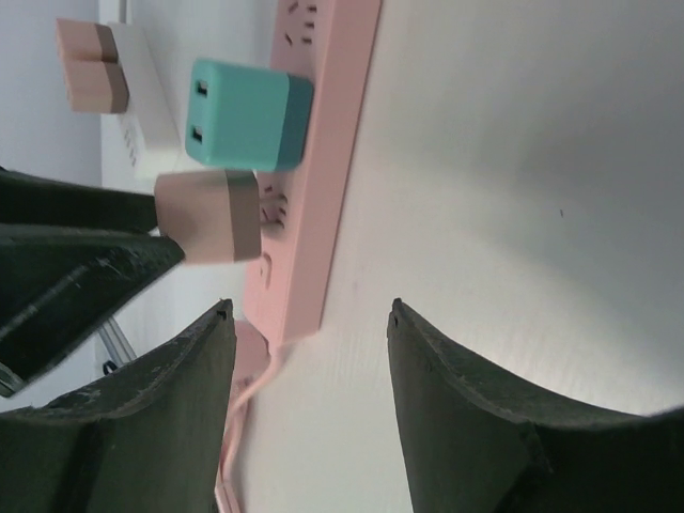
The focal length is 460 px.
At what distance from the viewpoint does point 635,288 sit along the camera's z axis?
5.39 inches

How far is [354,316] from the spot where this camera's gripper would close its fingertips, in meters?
0.089

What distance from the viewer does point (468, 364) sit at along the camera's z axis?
0.095 metres

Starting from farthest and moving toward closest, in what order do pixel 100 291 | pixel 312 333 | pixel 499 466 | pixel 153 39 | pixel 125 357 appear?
pixel 125 357 > pixel 153 39 > pixel 312 333 > pixel 100 291 > pixel 499 466

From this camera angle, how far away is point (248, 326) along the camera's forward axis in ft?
1.001

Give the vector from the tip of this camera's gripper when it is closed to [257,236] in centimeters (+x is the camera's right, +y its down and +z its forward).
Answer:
(-2.9, -2.6, 6.1)

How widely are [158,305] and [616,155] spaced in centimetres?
45.0

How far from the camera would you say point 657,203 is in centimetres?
13.1

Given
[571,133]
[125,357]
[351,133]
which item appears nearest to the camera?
[571,133]

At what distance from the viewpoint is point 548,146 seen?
0.152 m

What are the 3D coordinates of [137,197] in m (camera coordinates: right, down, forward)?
(-0.106, -0.031, 0.233)

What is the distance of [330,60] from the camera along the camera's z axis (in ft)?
0.635

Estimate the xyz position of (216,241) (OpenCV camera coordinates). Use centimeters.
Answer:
(-5.6, -0.7, 20.1)

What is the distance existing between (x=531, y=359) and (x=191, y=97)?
0.164 m

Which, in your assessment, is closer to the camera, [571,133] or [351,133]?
[571,133]

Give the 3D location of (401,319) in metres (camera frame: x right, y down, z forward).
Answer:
(0.016, 0.017, 0.129)

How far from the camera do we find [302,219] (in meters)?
0.218

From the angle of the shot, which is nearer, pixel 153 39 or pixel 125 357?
pixel 153 39

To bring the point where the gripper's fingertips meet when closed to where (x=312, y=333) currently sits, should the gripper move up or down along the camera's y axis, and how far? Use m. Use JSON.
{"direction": "down", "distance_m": 0.026}

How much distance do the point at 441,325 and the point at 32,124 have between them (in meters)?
0.650

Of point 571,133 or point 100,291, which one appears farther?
point 100,291

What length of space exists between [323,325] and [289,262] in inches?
1.92

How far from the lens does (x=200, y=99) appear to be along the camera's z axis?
18.0cm

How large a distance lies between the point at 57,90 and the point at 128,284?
0.562m

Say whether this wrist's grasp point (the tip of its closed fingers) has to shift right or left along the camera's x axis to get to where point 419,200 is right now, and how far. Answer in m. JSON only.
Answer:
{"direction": "right", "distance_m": 0.042}

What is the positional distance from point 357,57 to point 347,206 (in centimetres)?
6.9

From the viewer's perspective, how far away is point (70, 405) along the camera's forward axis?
0.222 feet
